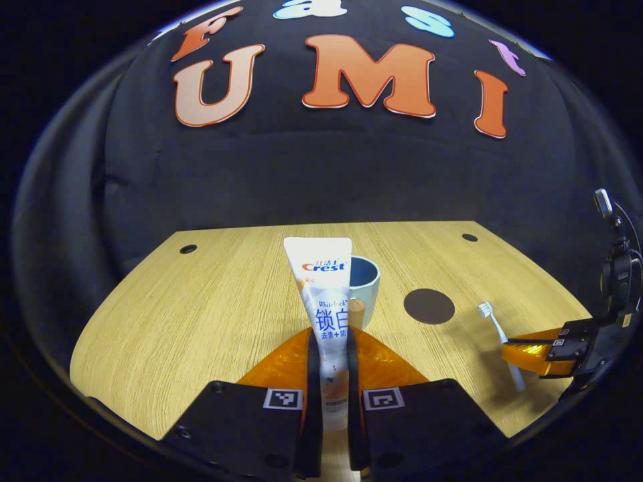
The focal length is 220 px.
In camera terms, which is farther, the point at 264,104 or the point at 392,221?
the point at 392,221

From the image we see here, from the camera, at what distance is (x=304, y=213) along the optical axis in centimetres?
64.7

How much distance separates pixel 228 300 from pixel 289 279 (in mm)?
130

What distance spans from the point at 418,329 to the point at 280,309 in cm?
22.3

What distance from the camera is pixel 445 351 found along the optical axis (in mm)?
225

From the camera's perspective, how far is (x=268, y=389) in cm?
6.2

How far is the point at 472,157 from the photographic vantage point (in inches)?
20.49

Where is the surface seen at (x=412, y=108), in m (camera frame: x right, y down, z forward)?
(0.251, -0.434, 0.459)

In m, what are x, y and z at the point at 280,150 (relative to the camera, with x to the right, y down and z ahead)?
(-0.114, -0.282, 0.537)

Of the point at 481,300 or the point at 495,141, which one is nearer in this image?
the point at 481,300

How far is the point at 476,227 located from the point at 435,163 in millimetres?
307

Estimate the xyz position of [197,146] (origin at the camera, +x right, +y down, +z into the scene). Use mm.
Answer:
(-374, -320, 505)

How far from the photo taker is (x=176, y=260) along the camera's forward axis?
490mm

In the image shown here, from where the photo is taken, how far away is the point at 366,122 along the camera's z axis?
0.49m

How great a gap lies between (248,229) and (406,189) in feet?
1.70

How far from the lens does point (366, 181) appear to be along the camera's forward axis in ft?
1.96

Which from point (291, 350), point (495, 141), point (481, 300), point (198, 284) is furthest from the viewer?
point (495, 141)

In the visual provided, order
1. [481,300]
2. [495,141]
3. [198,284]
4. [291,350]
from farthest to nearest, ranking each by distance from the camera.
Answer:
[495,141] → [198,284] → [481,300] → [291,350]

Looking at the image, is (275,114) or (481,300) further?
(275,114)

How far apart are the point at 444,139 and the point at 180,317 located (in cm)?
83.8

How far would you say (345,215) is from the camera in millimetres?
655

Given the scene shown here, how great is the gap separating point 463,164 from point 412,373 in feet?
2.36

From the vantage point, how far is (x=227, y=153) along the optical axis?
1.736ft
